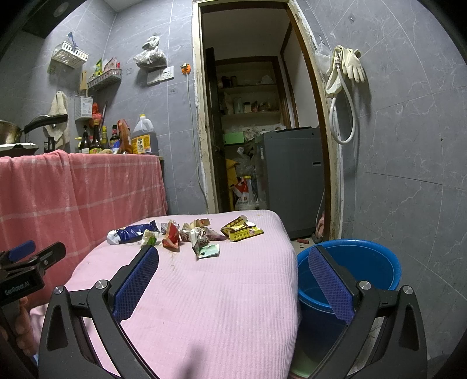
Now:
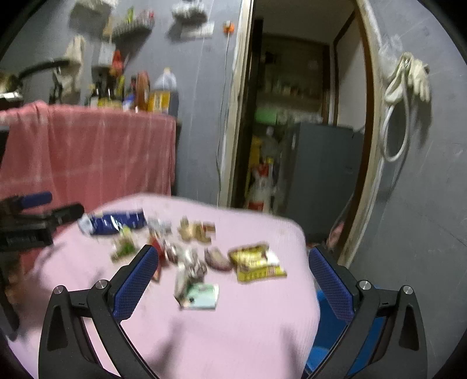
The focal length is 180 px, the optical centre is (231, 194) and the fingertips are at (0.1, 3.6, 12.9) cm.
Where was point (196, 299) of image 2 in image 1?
[206, 252]
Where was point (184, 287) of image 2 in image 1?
[197, 244]
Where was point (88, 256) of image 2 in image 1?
[122, 254]
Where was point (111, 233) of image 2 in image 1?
[136, 238]
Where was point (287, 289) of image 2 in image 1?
[265, 238]
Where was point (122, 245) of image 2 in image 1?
[147, 240]
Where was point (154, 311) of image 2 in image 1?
[180, 265]
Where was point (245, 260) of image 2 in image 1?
[232, 228]
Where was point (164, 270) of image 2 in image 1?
[181, 246]
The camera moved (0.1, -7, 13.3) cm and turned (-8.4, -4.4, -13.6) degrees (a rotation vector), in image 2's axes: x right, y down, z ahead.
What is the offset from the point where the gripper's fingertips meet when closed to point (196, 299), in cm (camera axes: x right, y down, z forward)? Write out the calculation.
In image 1: (206, 252)
Lens distortion: too large to triangulate
Depth by eye ~ 17.1 cm
Right of the camera ~ -3.9 cm
Down from the camera ~ 11.6 cm
Offset = (right, down, depth) - fingertips = (-3.9, 11.6, 17.1) - (0.1, 3.6, 12.9) = (-4.0, 8.0, 4.2) cm
Between the fingers? no
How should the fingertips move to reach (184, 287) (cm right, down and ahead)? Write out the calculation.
In image 1: (197, 244)
Lens distortion: too large to triangulate
Depth by eye ~ 17.0 cm
Right of the camera ~ -5.0 cm
Down from the camera ~ 9.9 cm
Offset = (right, down, depth) - fingertips = (-5.0, 9.9, 17.0) - (0.1, 3.6, 12.9) = (-5.1, 6.3, 4.1) cm
Between the fingers? no
